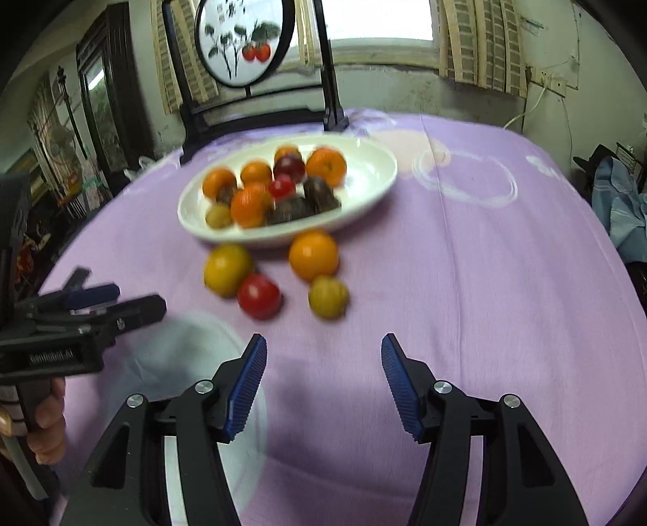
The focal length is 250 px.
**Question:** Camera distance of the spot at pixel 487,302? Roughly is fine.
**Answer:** 16 cm

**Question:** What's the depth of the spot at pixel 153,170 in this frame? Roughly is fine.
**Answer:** 46 cm

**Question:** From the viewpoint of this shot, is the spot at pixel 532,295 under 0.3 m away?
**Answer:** yes

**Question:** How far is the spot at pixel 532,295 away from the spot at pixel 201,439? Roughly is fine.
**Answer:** 22 cm

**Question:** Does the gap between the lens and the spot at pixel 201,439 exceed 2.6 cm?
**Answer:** yes

